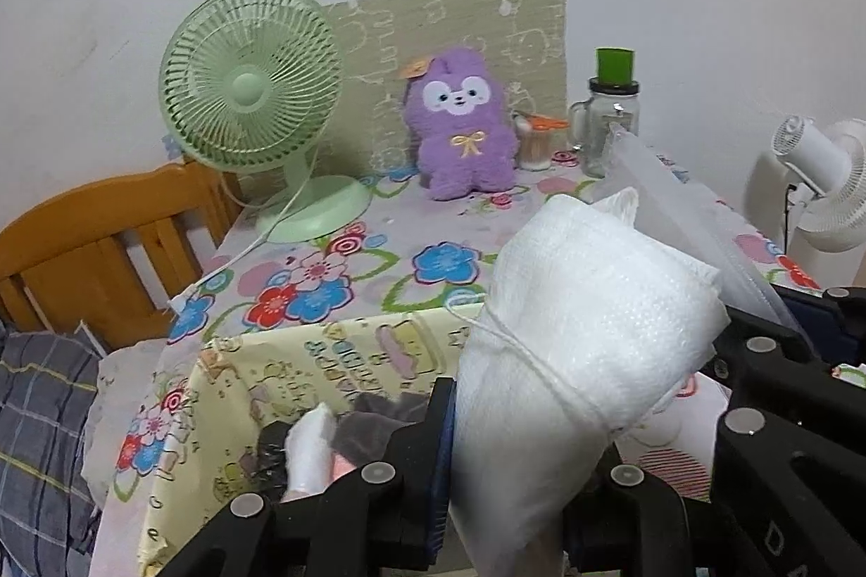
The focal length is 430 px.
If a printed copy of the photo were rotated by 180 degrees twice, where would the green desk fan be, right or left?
left
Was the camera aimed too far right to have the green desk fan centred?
yes
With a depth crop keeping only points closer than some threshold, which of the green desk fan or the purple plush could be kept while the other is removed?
the green desk fan
